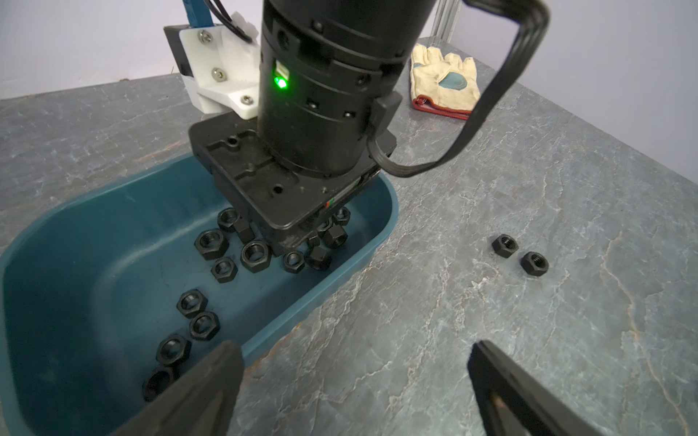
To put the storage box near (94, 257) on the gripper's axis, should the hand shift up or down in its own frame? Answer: For pointing at the storage box near (94, 257), the required vertical shift in the tool frame is down.
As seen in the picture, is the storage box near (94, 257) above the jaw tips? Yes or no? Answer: Yes.
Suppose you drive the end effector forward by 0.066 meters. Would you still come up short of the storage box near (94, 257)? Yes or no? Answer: yes
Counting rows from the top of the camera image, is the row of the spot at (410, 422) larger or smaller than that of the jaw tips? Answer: The row number is larger for the spot at (410, 422).
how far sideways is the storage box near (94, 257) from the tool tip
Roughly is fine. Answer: For the storage box near (94, 257): 20 centimeters to the left.
